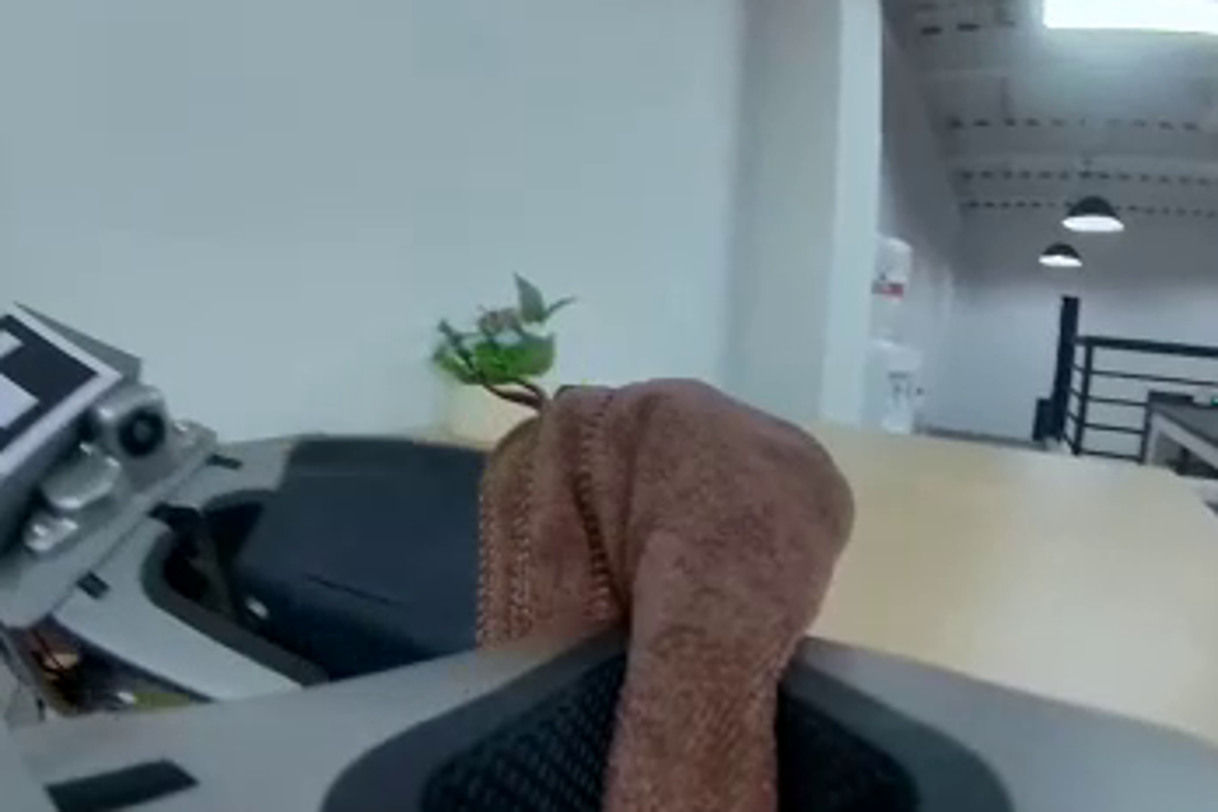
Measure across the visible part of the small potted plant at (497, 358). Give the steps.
True size ≈ 15.9 cm
Edges: (437, 342), (549, 373)
Size in the image = √((549 − 437)² + (373 − 342)²) = 116 px
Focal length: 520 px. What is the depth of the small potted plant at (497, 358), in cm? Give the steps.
Distance = focal length × true size ÷ size in the image = 520 × 15.9 ÷ 116 = 71.3 cm
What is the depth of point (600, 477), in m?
0.114
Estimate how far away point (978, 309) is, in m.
5.431
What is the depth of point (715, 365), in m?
1.480
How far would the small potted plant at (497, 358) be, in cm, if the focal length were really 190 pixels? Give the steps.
Distance = focal length × true size ÷ size in the image = 190 × 15.9 ÷ 116 = 26.0 cm
